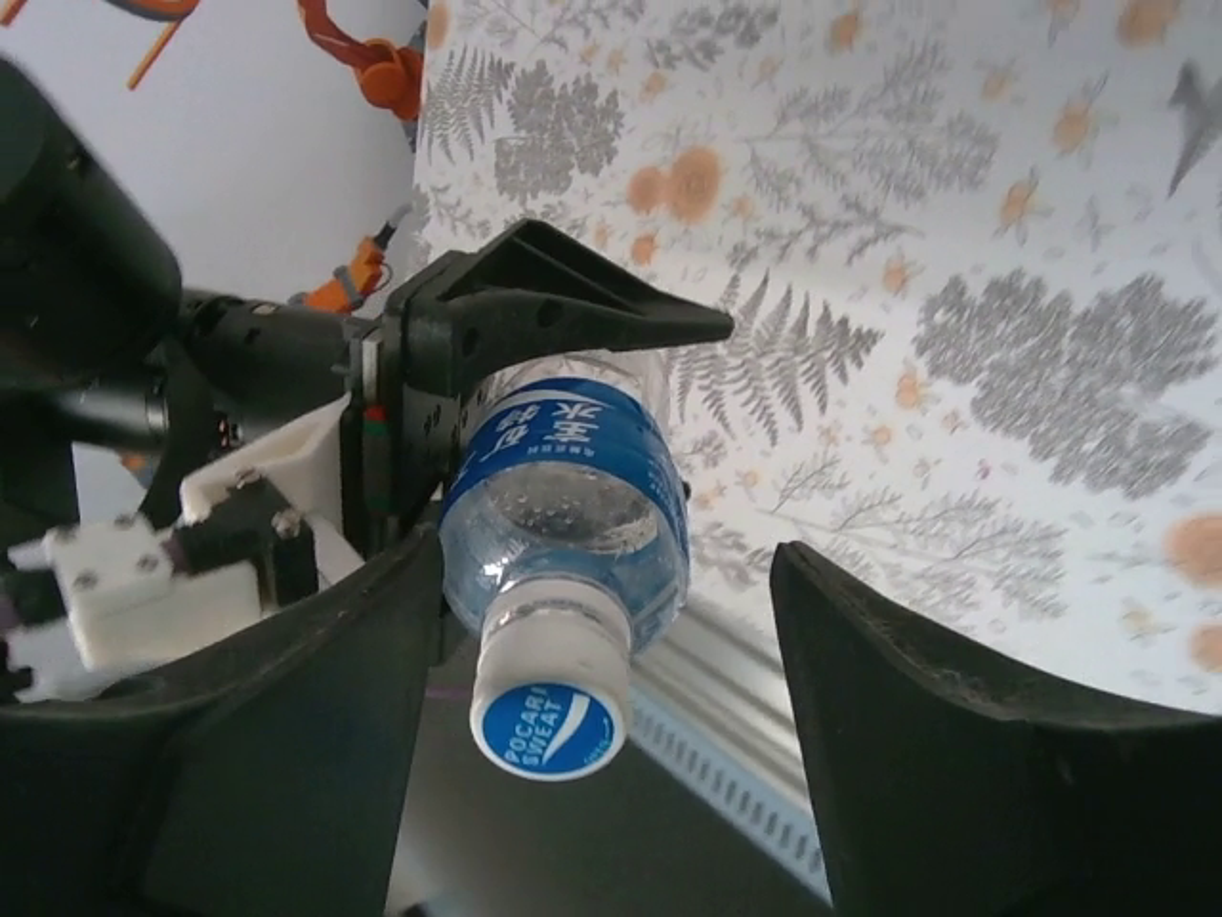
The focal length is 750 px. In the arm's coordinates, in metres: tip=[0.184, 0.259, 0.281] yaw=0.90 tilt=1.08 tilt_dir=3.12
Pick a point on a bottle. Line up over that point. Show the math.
Bottle: at (562, 511)
Where the gripper would land: (1072, 467)
Offset right in the image ~ -0.018 m
Offset up in the image ~ 0.005 m (as if seen from straight overhead; perspective puts the point's pixel below the landing spot)
Image right, in the arm's axes = (cos(yaw), sin(yaw)) = (cos(0.90), sin(0.90)) = (0.622, 0.783)
Image up, in the arm's axes = (-sin(yaw), cos(yaw)) = (-0.783, 0.622)
Move = offset right * image right + offset up * image up = -0.018 * (0.622, 0.783) + 0.005 * (-0.783, 0.622) = (-0.015, -0.011) m
Target = tip + move = (0.184, 0.259) + (-0.015, -0.011) = (0.169, 0.248) m
Length of the move = sqrt((-0.015)**2 + (-0.011)**2) = 0.019 m
Lined up to begin with (within 0.02 m)? 0.019 < 0.02, so yes
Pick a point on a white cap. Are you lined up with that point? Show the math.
White cap: at (548, 707)
Where the gripper would land: (1072, 467)
Offset right in the image ~ 0.003 m
Offset up in the image ~ -0.027 m
Image right, in the arm's axes = (cos(yaw), sin(yaw)) = (cos(0.90), sin(0.90)) = (0.622, 0.783)
Image up, in the arm's axes = (-sin(yaw), cos(yaw)) = (-0.783, 0.622)
Move = offset right * image right + offset up * image up = 0.003 * (0.622, 0.783) + (-0.027) * (-0.783, 0.622) = (0.023, -0.014) m
Target = tip + move = (0.184, 0.259) + (0.023, -0.014) = (0.207, 0.245) m
Length of the move = sqrt(0.023**2 + (-0.014)**2) = 0.027 m
Lined up (within 0.02 m)? 0.027 >= 0.02, so no
